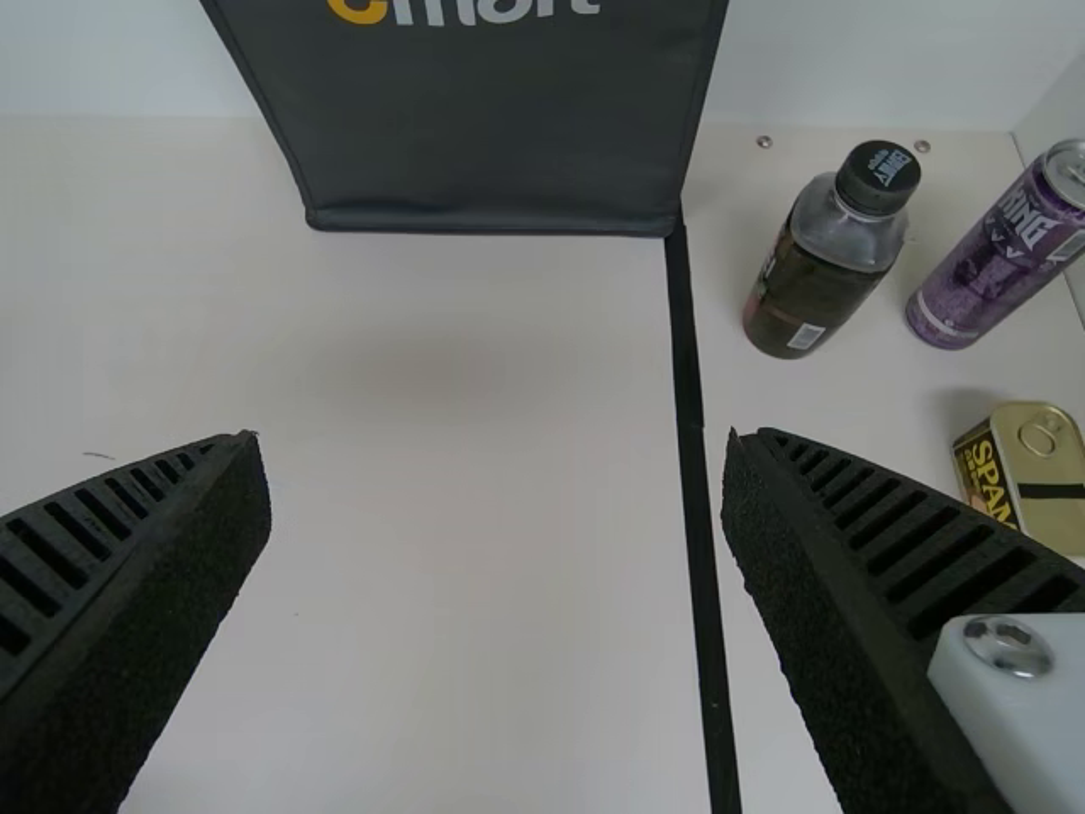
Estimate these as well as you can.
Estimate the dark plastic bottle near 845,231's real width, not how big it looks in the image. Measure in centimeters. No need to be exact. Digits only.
6
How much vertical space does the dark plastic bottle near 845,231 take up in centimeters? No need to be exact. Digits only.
17
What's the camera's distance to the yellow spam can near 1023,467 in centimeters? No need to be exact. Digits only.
41
